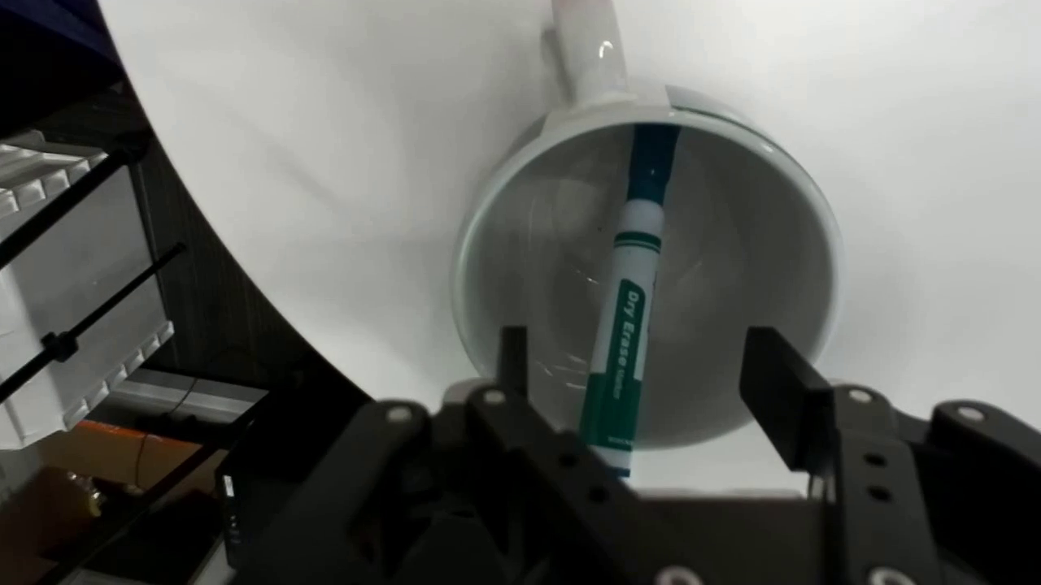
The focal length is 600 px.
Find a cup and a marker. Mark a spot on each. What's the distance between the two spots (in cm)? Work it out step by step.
Cup: at (829, 243), depth ≈ 16.7 cm
Marker: at (625, 332), depth ≈ 20.5 cm
Difference across the image ≈ 5.7 cm
Depth difference = 20.5 − 16.7 = 3.8 cm
Total distance = √(difference across the image² + depth difference²) = √(5.7² + 3.8²) = 6.9 cm
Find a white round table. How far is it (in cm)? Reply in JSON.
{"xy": [325, 220], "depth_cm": 29.1}
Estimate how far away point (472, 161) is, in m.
0.268
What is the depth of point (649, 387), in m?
0.238
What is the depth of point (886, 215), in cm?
25.9
